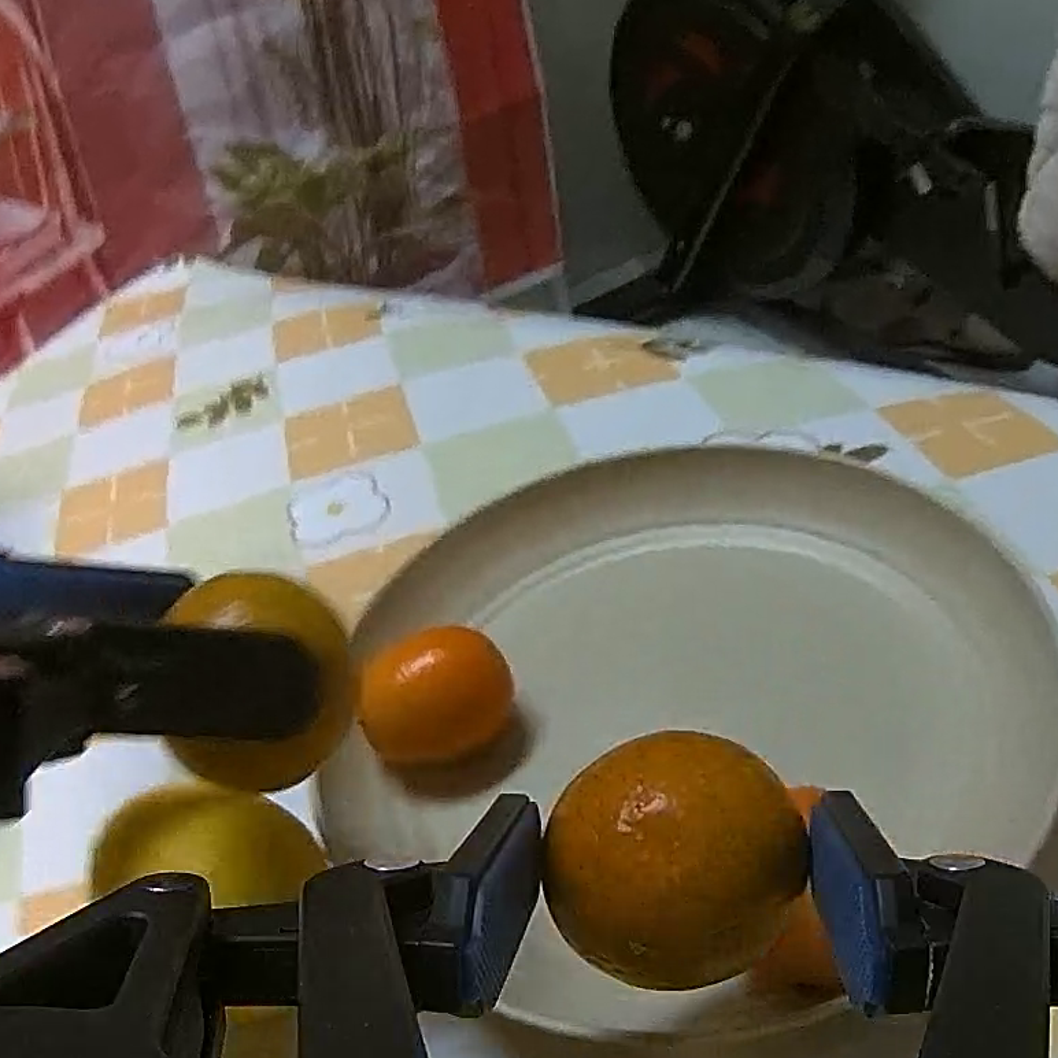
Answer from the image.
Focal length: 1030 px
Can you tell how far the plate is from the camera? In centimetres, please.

Estimated at 29.8 cm.

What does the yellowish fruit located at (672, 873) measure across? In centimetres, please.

About 3.5 cm across.

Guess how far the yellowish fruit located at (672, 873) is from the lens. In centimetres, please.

I'd say 12.8 cm.

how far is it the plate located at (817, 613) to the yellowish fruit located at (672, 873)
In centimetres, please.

About 17.6 cm apart.

